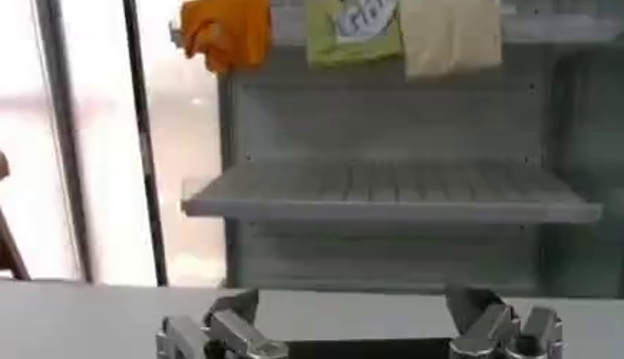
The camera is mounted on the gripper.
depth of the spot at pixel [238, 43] Approx. 94.0 centimetres.
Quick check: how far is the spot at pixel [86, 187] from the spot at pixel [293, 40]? Approx. 119.6 centimetres.
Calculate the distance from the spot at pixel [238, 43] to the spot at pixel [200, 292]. Approx. 59.1 centimetres.
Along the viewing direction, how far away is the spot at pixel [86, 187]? Approx. 178.8 centimetres.
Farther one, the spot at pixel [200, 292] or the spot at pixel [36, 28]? The spot at pixel [36, 28].
